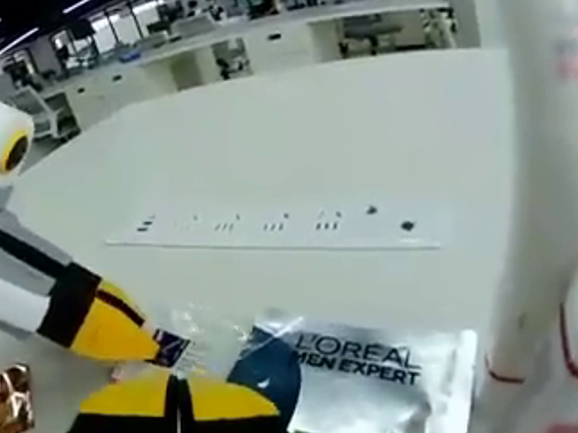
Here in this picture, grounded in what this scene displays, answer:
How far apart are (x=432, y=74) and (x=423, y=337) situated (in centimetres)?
47.7

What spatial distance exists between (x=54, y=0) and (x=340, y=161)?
549.4cm

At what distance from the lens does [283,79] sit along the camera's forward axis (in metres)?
0.682

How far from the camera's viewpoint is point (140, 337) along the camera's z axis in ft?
0.590

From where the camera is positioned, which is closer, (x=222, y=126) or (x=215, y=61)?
(x=222, y=126)

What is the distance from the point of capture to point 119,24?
4.176 meters

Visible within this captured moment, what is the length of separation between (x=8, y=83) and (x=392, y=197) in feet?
12.811

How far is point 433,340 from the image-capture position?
175mm

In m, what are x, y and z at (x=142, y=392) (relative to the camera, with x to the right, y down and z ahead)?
(-0.038, 0.049, 0.090)

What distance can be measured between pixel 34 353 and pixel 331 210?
243 mm

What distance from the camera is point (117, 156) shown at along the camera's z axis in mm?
525

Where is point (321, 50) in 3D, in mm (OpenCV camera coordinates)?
(237, -965, 2092)

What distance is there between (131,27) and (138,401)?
528.3cm

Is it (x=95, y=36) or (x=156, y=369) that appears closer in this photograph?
(x=156, y=369)

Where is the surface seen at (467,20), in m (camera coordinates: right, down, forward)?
(1.286, -1.234, 2.064)

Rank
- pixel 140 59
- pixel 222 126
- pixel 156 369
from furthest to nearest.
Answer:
1. pixel 140 59
2. pixel 222 126
3. pixel 156 369

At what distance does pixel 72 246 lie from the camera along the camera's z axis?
1.054 feet

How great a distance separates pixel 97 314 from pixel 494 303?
0.210 meters

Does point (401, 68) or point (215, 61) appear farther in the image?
point (215, 61)

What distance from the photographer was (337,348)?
0.592 ft

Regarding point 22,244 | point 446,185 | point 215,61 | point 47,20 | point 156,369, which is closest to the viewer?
point 22,244

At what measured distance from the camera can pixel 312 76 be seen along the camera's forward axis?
2.153 feet

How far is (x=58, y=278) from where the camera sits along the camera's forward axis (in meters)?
0.155
